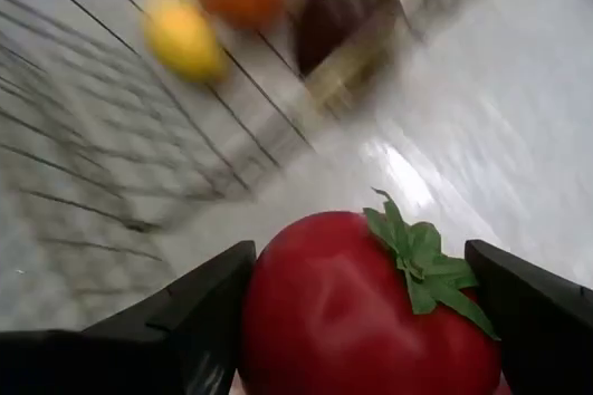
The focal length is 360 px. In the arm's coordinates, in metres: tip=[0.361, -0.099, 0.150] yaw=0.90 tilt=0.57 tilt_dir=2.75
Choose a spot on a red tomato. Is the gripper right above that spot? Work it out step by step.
Red tomato: at (367, 311)
Going straight down, the gripper lands at: (364, 259)
Gap right in the image: about 0.003 m
Gap up in the image: about -0.012 m
Image right, in the arm's axes = (cos(yaw), sin(yaw)) = (cos(0.90), sin(0.90)) = (0.622, 0.783)
Image up, in the arm's axes = (-sin(yaw), cos(yaw)) = (-0.783, 0.622)
Move = gap right * image right + gap up * image up = 0.003 * (0.622, 0.783) + (-0.012) * (-0.783, 0.622) = (0.011, -0.005) m
Target = tip + move = (0.361, -0.099) + (0.011, -0.005) = (0.372, -0.104) m
Length of the move = sqrt(0.011^2 + (-0.005)^2) = 0.012 m
Lined up (within 0.02 m)? 0.012 < 0.02, so yes
